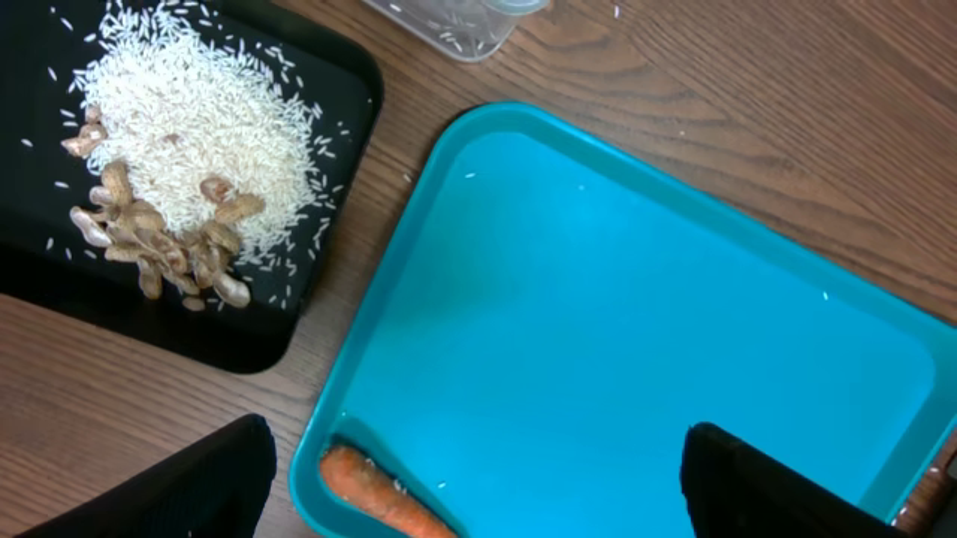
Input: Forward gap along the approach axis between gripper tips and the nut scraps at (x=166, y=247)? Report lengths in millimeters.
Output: 183 mm.
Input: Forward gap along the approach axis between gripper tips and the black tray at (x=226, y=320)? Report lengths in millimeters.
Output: 179 mm.
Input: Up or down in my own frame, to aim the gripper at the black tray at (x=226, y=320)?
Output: Down.
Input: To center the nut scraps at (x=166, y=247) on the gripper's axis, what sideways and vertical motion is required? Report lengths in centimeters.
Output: Left: 17.9 cm, then down: 3.7 cm.
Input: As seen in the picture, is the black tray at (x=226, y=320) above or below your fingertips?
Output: Above.
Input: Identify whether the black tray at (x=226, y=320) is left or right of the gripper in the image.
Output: Left.
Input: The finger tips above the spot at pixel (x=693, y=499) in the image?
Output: Yes.
